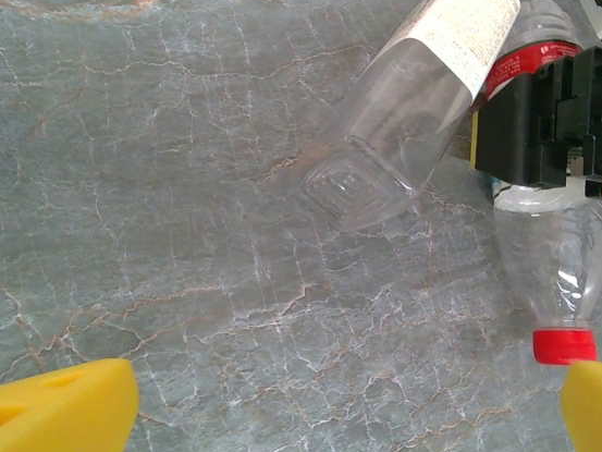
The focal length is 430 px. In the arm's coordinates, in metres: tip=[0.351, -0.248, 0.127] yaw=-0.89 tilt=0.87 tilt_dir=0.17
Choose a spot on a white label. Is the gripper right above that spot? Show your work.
White label: at (462, 31)
Where the gripper would land: (223, 362)
Error right in the image ~ 0.089 m
Error up in the image ~ 0.154 m
Image right, in the arm's axes = (cos(yaw), sin(yaw)) = (cos(-0.89), sin(-0.89)) = (0.629, -0.777)
Image up, in the arm's axes = (-sin(yaw), cos(yaw)) = (0.777, 0.629)
Move = error right * image right + error up * image up = 0.089 * (0.629, -0.777) + 0.154 * (0.777, 0.629) = (0.176, 0.028) m
New position = tip + move = (0.351, -0.248) + (0.176, 0.028) = (0.527, -0.220) m
Distance to move = sqrt(0.176**2 + 0.028**2) = 0.178 m
Lined up (within 0.02 m)? 0.178 >= 0.02, so no
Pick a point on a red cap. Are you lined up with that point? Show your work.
Red cap: at (564, 345)
Where the gripper would land: (223, 362)
Error right in the image ~ 0.172 m
Error up in the image ~ 0.005 m
Image right, in the arm's axes = (cos(yaw), sin(yaw)) = (cos(-0.89), sin(-0.89)) = (0.629, -0.777)
Image up, in the arm's axes = (-sin(yaw), cos(yaw)) = (0.777, 0.629)
Move = error right * image right + error up * image up = 0.172 * (0.629, -0.777) + 0.005 * (0.777, 0.629) = (0.112, -0.130) m
New position = tip + move = (0.351, -0.248) + (0.112, -0.130) = (0.463, -0.378) m
Distance to move = sqrt(0.112**2 + (-0.130)**2) = 0.172 m
Lined up (within 0.02 m)? 0.172 >= 0.02, so no
